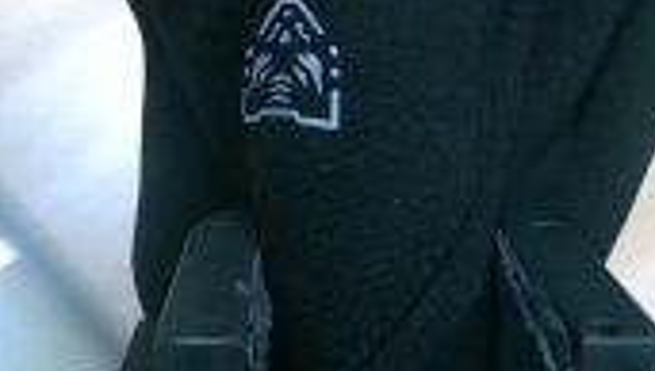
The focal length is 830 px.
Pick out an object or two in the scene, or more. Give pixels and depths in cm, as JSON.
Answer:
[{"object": "black glove", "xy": [407, 43], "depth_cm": 9.2}]

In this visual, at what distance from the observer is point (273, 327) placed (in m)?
0.092

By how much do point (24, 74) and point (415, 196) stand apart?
0.226 metres

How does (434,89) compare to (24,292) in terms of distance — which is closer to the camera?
(434,89)

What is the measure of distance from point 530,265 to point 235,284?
0.033 metres

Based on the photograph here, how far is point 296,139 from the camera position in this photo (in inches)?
3.61

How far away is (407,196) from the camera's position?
91mm

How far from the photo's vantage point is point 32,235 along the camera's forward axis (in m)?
0.264

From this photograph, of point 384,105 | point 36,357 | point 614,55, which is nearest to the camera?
point 384,105

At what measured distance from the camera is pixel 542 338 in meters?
0.086

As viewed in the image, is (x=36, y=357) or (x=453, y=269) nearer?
(x=453, y=269)

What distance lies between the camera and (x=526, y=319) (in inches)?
3.53

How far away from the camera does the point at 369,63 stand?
92mm

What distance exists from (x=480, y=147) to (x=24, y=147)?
215mm

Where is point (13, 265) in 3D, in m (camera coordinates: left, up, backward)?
(0.099, -0.025, -0.260)

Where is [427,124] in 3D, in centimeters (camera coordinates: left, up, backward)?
(-1.1, 0.6, -9.2)

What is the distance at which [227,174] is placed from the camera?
10.4cm

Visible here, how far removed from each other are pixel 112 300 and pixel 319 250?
7.23 inches
